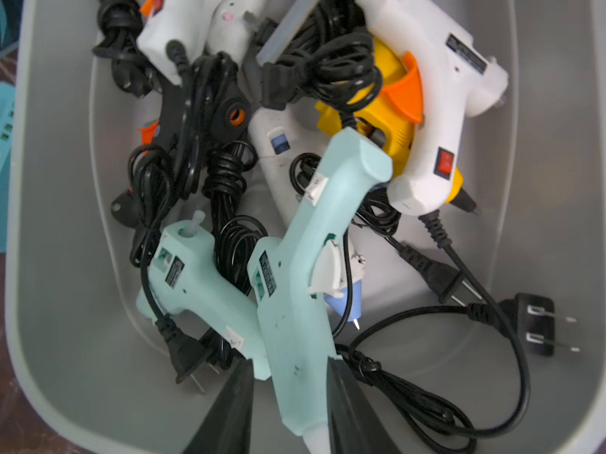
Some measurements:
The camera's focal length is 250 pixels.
How far would I have to move to get from the loose plug at x=532, y=322 to the mint hot melt glue gun at x=291, y=315 in a straight line (centimetres)? Just the number. -> 11.9
How far would I have to move to get from point x=435, y=226 to point x=14, y=258 in a straight line (centimetres)? Just the number. -> 25.3
How far would I have to move to get from point x=46, y=352 to point x=280, y=409 in a straight line (centimetres)? Just the number. -> 15.6
How far would I have to move to get from point x=210, y=386 to point x=116, y=383 in a straight line (centimetres)? Just the number. -> 6.2
